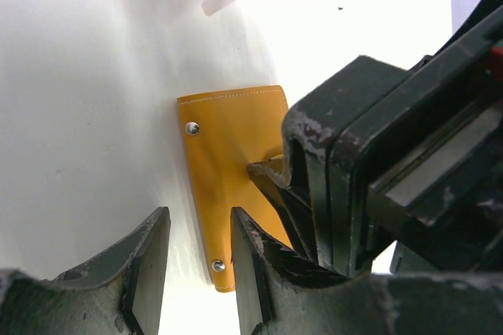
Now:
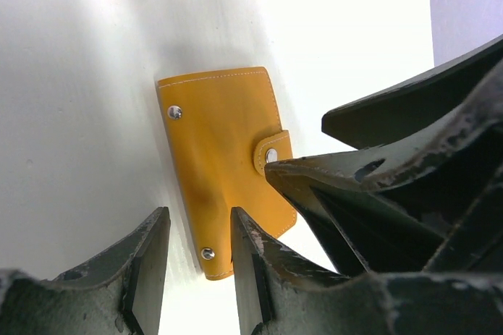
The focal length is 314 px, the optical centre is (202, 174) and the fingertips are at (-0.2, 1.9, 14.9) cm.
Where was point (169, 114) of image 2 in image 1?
[187, 130]
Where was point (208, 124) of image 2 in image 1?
[225, 141]
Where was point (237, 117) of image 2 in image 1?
[251, 133]
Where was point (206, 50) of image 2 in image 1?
[227, 70]
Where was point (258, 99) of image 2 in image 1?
[273, 116]
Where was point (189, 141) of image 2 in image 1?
[204, 156]
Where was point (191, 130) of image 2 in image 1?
[207, 146]
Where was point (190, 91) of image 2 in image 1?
[208, 108]
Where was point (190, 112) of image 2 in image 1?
[207, 128]
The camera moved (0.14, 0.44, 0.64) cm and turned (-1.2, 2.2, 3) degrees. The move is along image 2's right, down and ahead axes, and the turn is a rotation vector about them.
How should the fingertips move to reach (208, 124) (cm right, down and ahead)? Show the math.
Same point in image 1: (225, 141)
Lens distortion: small
With the camera's turn undone = (225, 141) rotated by (1.2, -2.2, -3) degrees = (211, 134)
Parallax in y = 134 - 124 = 10 px
Pixels from centre = 134 - 174 = -40 px
Depth = (focal length × move down - pixels from centre × move ahead) / parallax = (314 × 0.44 - (-40) × 0.64) / 10 = (138.16 - (-25.6)) / 10 = 163.76 / 10 = 16.4 cm
Right of the camera = (x - centre x) × depth / focal length = (208 - 202) × 16.4 / 314 = 0.3 cm
Down from the camera = (y - centre y) × depth / focal length = (124 - 174) × 16.4 / 314 = -2.6 cm
Offset = (right, down, depth) - fingertips = (0.3, -2.6, 16.4) - (-0.2, 1.9, 14.9) = (0.5, -4.5, 1.5) cm
Is that point where the fingertips would close? no
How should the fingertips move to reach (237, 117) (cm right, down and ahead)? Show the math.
Same point in image 1: (251, 133)
Lens distortion: small
With the camera's turn undone = (251, 133) rotated by (1.2, -2.2, -3) degrees = (236, 124)
Parallax in y = 124 - 117 = 7 px, too small to triangulate
Depth by eye ≈ 16.6 cm
Right of the camera = (x - centre x) × depth / focal length = (237 - 202) × 16.6 / 314 = 1.9 cm
Down from the camera = (y - centre y) × depth / focal length = (117 - 174) × 16.6 / 314 = -3.0 cm
Offset = (right, down, depth) - fingertips = (1.9, -3.0, 16.6) - (-0.2, 1.9, 14.9) = (2.1, -4.9, 1.7) cm
Is that point where the fingertips would close? no
